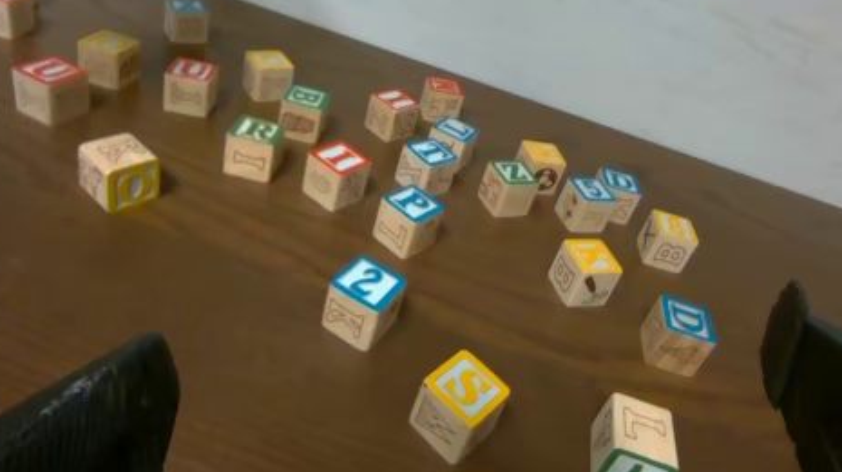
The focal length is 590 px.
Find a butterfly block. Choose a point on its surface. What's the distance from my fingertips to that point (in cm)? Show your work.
Where the fingertips would meet: pixel (458, 377), depth ≈ 9.5 cm
Butterfly block: pixel (632, 429), depth ≈ 26.5 cm
Ahead = object depth - fingertip depth = 26.5 - 9.5 = 17.0 cm
Right of the fingertips ≈ 7.9 cm
Down from the fingertips ≈ 8.7 cm
Straight-line distance = √(ahead² + right² + down²) = √(17.0² + 7.9² + 8.7²) = 20.7 cm
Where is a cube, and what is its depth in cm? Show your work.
Pixel: (116, 161)
Edge pixels: (79, 181), (159, 163)
Span in pixels = √((159 - 79)² + (181 - 163)²) = 82 px
Physical span ≈ 4.3 cm
Depth = focal length · physical span / span in pixels = 590 · 4.3 / 82 = 30.9 cm
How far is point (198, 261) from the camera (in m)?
0.315
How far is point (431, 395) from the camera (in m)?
0.257
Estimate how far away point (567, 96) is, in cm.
61.1
